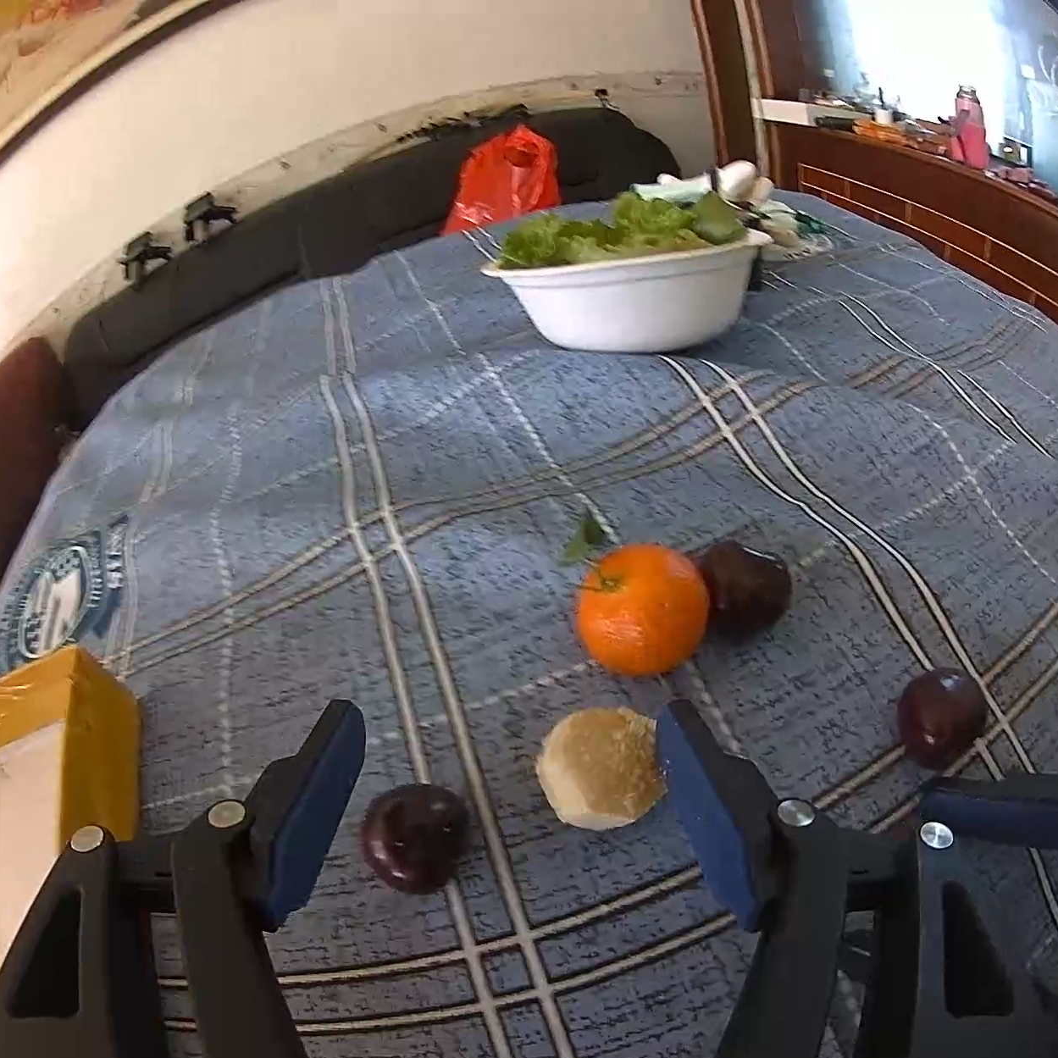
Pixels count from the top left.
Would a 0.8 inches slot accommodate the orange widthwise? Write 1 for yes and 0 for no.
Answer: 0
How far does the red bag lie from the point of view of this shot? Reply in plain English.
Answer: The camera is separated from the red bag by 30 inches.
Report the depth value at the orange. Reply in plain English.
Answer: Along the camera's viewing axis, the orange is 5 inches out.
